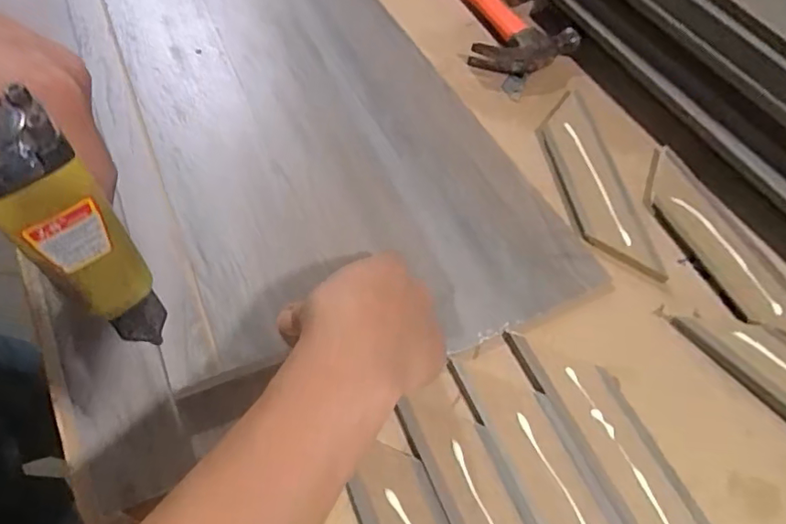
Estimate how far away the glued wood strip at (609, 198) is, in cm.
41.2
